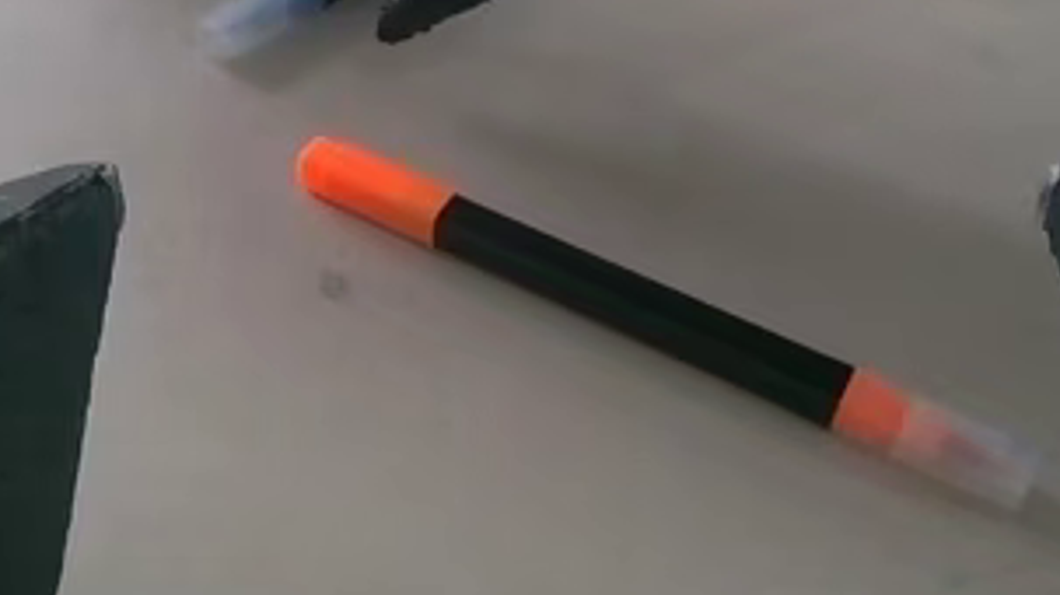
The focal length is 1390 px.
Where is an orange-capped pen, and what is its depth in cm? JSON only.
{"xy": [862, 407], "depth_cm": 23.0}
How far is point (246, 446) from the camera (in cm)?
22.2
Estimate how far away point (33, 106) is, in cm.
28.3
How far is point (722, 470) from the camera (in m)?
0.225
